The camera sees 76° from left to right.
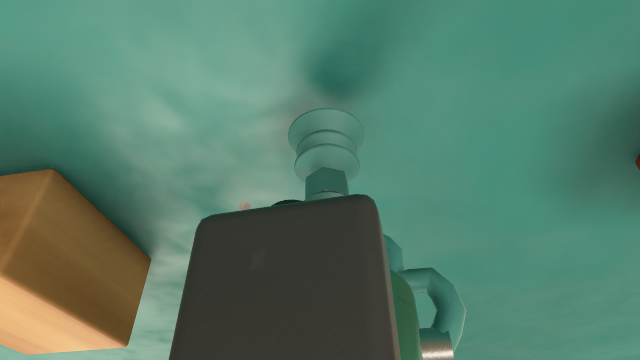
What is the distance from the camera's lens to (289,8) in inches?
4.55

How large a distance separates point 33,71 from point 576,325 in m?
0.373

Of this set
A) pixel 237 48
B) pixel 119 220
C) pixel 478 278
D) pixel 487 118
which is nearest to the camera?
pixel 237 48

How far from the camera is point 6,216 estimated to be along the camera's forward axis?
0.503 ft

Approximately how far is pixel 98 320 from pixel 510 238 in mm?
201

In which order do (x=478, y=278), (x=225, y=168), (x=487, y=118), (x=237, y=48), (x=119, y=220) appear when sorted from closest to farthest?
(x=237, y=48) → (x=487, y=118) → (x=225, y=168) → (x=119, y=220) → (x=478, y=278)

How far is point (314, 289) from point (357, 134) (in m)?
0.080

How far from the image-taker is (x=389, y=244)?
0.336 ft

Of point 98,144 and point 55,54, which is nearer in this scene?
point 55,54

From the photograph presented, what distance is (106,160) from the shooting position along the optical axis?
16.4cm

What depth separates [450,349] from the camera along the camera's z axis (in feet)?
0.275

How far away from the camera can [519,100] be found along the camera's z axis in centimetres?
14.2

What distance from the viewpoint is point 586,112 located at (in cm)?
14.7

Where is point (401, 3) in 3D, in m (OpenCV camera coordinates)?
(0.023, -0.049, 0.115)

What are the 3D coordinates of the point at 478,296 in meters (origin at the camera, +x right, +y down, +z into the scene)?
(0.105, 0.077, 0.272)

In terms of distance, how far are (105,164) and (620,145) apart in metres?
0.203

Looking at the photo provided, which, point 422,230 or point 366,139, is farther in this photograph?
point 422,230

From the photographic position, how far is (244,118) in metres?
0.148

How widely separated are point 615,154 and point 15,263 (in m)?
0.228

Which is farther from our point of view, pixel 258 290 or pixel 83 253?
pixel 83 253

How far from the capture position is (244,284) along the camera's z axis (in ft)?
0.201

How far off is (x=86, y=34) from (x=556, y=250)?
0.237 metres

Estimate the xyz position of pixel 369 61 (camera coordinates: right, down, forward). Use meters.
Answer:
(0.016, -0.037, 0.129)
